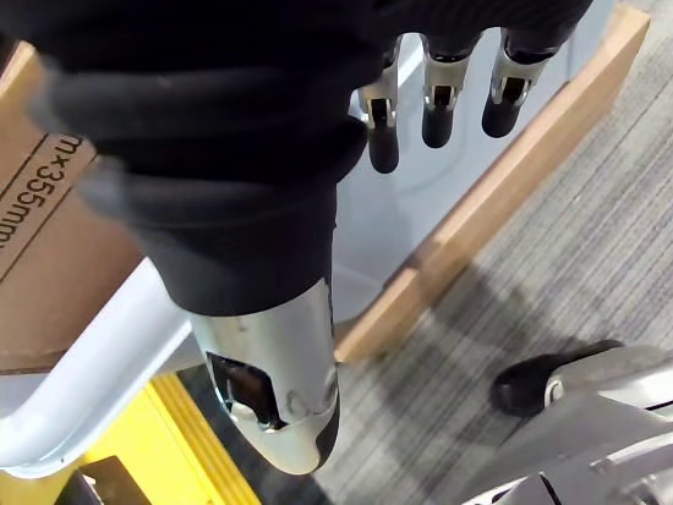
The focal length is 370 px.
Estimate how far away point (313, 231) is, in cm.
6.4
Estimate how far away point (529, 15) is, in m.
0.064
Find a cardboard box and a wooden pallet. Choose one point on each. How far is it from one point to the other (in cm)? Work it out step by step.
Cardboard box: at (36, 248), depth ≈ 12.7 cm
Wooden pallet: at (488, 212), depth ≈ 48.9 cm
Offset across the image ≈ 26.2 cm
Depth offset = 48.9 - 12.7 = 36.2 cm
Total distance = √(offset across the image² + depth offset²) = √(26.2² + 36.2²) = 44.7 cm
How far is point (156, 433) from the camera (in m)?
0.499
